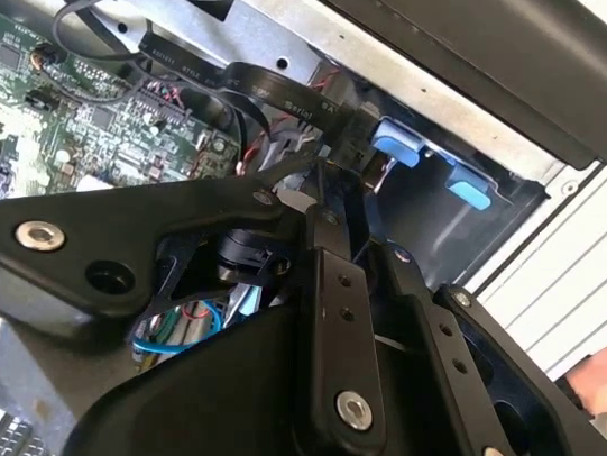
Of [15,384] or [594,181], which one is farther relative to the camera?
[594,181]

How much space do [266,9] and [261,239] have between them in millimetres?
61

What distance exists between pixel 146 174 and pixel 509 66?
9.77 inches

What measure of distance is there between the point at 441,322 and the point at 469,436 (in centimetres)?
3.0

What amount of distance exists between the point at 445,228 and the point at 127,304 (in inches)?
6.38

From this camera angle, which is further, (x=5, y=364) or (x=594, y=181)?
(x=594, y=181)

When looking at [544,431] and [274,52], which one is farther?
[274,52]

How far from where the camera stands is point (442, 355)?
8.5cm

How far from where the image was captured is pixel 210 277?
0.109 m

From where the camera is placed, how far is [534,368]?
0.331ft

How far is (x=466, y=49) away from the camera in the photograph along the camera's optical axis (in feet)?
0.390

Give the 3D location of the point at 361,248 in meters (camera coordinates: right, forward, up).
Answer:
(0.017, 0.129, -0.006)

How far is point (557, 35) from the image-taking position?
0.119m

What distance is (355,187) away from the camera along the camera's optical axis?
15.7 centimetres

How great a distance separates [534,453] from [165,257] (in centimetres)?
8.5

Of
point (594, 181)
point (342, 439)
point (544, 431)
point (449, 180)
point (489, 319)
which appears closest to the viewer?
point (342, 439)

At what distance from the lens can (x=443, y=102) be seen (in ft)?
0.419

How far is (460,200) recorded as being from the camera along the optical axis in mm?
199

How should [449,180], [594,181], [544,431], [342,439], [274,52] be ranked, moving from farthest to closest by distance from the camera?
1. [594,181]
2. [274,52]
3. [449,180]
4. [544,431]
5. [342,439]

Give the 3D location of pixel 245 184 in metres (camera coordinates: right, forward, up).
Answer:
(-0.015, 0.115, 0.011)

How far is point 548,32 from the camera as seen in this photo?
0.118 metres

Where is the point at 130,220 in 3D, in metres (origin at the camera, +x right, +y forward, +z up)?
(-0.032, 0.083, 0.001)

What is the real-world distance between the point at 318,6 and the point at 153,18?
9.9cm
